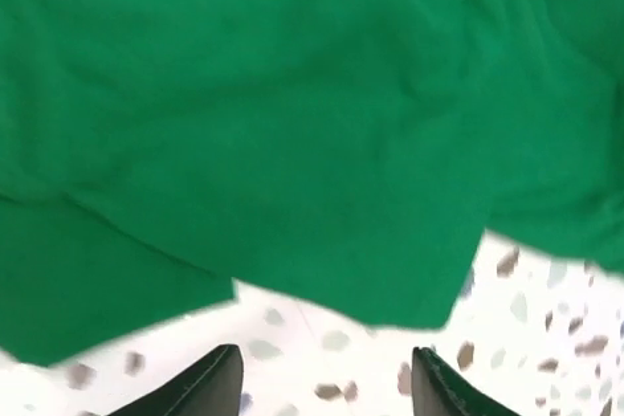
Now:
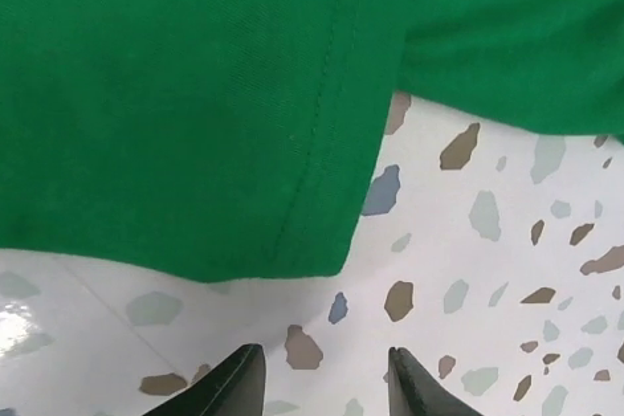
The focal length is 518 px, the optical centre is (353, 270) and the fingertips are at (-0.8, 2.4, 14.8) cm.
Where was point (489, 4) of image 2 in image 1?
[532, 189]
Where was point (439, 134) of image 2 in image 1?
[498, 255]
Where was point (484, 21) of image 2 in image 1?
[529, 197]
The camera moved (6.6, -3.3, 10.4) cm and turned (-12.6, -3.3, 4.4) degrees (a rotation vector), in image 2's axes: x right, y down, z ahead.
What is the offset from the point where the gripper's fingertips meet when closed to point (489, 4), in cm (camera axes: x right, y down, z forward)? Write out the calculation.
Match in image 1: (532, 189)
Lens distortion: small
With the camera's turn undone = (532, 189) rotated by (12.6, 3.3, -4.4) degrees = (567, 46)
Parallax in x = 567 − 489 = 78 px
Pixels from centre = 567 − 353 = 214 px
Depth = (focal length × move right − pixels from centre × move ahead) ÷ parallax = (518 × 6.6 − 214 × 10.4) ÷ 78 = (3418.8 − 2225.6) ÷ 78 = 1193.2 ÷ 78 = 15.3 cm
Right of the camera = (x − centre x) × depth ÷ focal length = (489 − 353) × 15.3 ÷ 518 = 4.0 cm
Down from the camera = (y − centre y) × depth ÷ focal length = (4 − 270) × 15.3 ÷ 518 = -7.9 cm
From the fingertips = (right, down, depth) − fingertips = (4.0, -7.9, 15.3) − (-0.8, 2.4, 14.8) = (4.8, -10.3, 0.5) cm
Between the fingers? no
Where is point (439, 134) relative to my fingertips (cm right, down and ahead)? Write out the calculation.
Match in image 1: (498, 255)
Lens distortion: small
With the camera's turn undone = (498, 255) rotated by (12.6, 3.3, -4.4) degrees = (530, 124)
Parallax in x = 530 − 439 = 91 px
Pixels from centre = 530 − 353 = 177 px
Depth = (focal length × move right − pixels from centre × move ahead) ÷ parallax = (518 × 6.6 − 177 × 10.4) ÷ 91 = (3418.8 − 1840.8) ÷ 91 = 1578 ÷ 91 = 17.3 cm
Right of the camera = (x − centre x) × depth ÷ focal length = (439 − 353) × 17.3 ÷ 518 = 2.9 cm
Down from the camera = (y − centre y) × depth ÷ focal length = (134 − 270) × 17.3 ÷ 518 = -4.5 cm
From the fingertips = (right, down, depth) − fingertips = (2.9, -4.5, 17.3) − (-0.8, 2.4, 14.8) = (3.7, -6.9, 2.5) cm
Between the fingers? no
